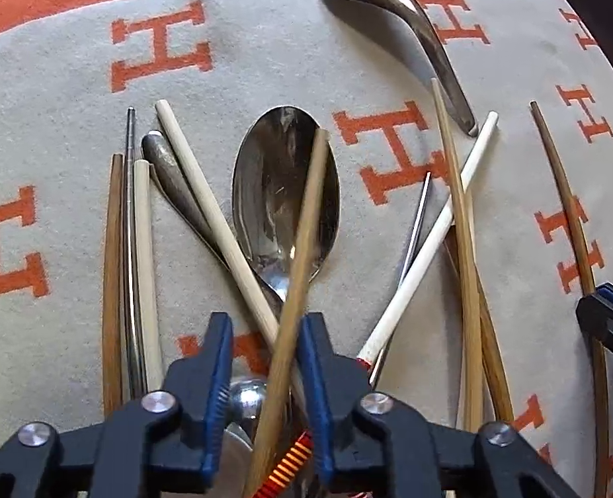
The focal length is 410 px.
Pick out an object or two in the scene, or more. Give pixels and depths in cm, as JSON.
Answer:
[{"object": "large steel spoon", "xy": [280, 186], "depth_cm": 13.4}, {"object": "cream chopstick", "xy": [196, 166], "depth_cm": 14.3}, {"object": "blanket", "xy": [49, 92], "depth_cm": 14.0}, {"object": "tan bamboo chopstick", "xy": [307, 225], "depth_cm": 13.1}, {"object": "red-striped chopsticks", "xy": [274, 476], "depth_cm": 9.5}, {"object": "short steel ladle spoon", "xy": [394, 8], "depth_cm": 17.0}]

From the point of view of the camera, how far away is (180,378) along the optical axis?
0.09 metres

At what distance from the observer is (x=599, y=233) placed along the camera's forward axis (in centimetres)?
19.4

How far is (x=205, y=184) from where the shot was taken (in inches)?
5.59

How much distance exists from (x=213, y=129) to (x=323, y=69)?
0.06m

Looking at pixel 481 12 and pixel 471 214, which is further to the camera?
pixel 481 12

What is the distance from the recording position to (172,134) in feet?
0.48

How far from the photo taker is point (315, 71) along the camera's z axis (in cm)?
17.2

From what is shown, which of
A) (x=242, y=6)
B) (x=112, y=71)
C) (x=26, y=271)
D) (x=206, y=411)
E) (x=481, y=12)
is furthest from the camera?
(x=481, y=12)

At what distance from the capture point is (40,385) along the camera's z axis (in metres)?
0.11

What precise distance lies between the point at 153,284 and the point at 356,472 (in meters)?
0.10

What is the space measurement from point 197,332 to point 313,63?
12.8 centimetres

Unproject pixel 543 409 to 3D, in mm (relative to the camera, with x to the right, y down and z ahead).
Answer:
(113, 76, 157)

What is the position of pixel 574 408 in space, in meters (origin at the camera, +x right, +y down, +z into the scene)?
(0.138, 0.081, 0.162)

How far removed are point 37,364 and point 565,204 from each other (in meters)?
0.26

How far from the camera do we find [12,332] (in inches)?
4.55

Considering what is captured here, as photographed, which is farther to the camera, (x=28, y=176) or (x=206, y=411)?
(x=28, y=176)

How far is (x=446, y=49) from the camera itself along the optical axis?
0.20m
